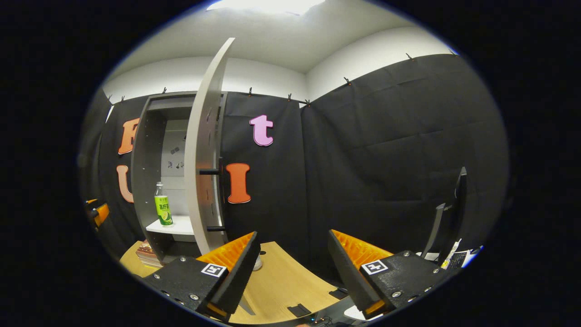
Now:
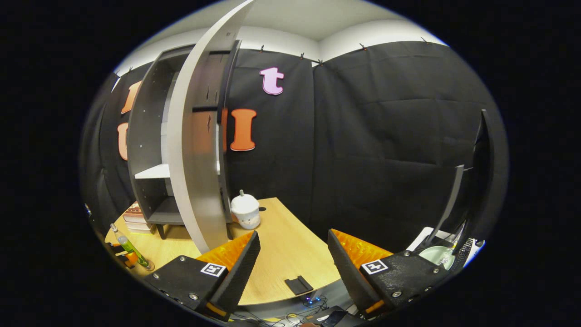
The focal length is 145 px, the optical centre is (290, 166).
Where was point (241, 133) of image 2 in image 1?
[237, 187]
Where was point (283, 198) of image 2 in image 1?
[281, 243]
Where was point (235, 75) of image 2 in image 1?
[227, 125]
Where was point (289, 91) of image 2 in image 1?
[280, 139]
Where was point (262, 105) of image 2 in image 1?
[254, 157]
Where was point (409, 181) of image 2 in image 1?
[397, 220]
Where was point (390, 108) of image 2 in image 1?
[375, 152]
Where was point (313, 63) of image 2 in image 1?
[300, 104]
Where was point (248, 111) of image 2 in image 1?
[241, 165]
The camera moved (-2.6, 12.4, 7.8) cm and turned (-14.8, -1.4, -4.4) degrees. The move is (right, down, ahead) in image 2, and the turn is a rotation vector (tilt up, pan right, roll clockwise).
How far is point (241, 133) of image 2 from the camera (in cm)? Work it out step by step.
Same point in image 1: (237, 187)
Lens distortion: too large to triangulate
Depth: about 84.2 cm
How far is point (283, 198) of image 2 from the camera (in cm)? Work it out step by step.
Same point in image 1: (281, 243)
Lens distortion: too large to triangulate
Depth: about 107.1 cm
